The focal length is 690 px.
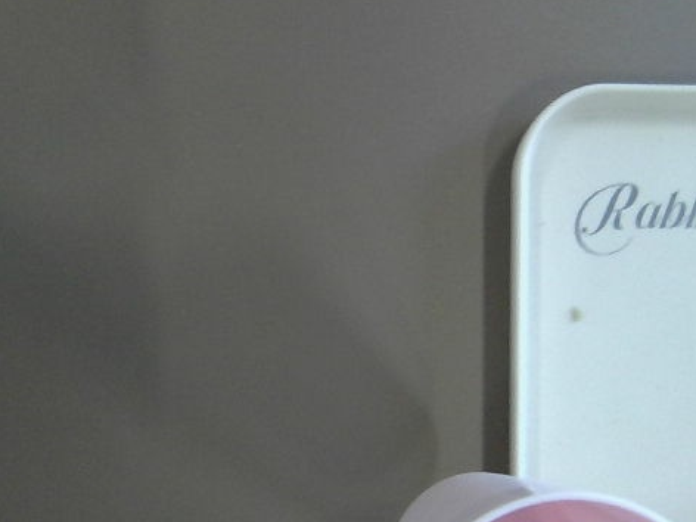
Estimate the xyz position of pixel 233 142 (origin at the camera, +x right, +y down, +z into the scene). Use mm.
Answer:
(-41, -42, 246)

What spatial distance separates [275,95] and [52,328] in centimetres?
11.3

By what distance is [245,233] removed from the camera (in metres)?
0.25

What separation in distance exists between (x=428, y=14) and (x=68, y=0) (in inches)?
4.97

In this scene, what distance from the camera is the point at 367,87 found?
25.4 cm

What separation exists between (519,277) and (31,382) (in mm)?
179

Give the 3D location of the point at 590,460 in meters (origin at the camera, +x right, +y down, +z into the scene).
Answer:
(0.096, 0.079, 0.268)

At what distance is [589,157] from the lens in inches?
10.51

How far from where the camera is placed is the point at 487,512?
18.9 cm

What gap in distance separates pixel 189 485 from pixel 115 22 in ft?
0.54

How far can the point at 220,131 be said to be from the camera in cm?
24.5

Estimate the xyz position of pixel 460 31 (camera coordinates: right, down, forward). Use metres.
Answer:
(0.042, -0.085, 0.259)

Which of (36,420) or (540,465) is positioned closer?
(36,420)

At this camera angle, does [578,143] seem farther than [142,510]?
Yes

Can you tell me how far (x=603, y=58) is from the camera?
0.27m

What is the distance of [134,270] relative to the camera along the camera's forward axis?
24.1 cm

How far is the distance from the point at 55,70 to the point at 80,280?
7.2 centimetres

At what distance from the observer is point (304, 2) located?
250mm

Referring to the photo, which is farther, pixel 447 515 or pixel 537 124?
pixel 537 124

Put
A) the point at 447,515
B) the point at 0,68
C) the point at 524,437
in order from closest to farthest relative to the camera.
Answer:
the point at 447,515 → the point at 0,68 → the point at 524,437

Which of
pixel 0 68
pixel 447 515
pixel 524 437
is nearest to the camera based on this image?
pixel 447 515

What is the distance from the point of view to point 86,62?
23.8 centimetres

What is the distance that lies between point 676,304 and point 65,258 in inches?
9.14
